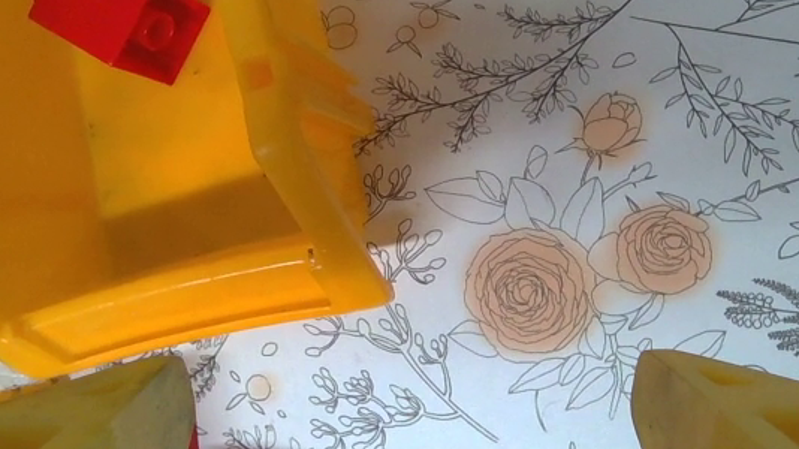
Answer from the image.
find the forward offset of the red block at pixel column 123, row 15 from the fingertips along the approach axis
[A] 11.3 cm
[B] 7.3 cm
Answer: [A]
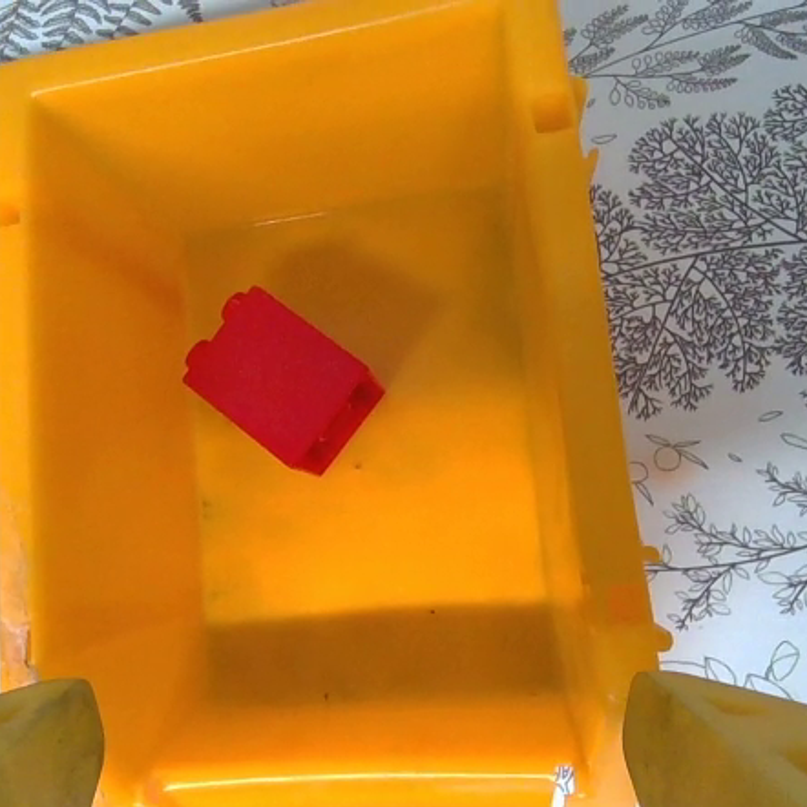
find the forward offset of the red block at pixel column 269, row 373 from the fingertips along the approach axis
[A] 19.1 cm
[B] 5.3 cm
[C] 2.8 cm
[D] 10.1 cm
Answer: [D]
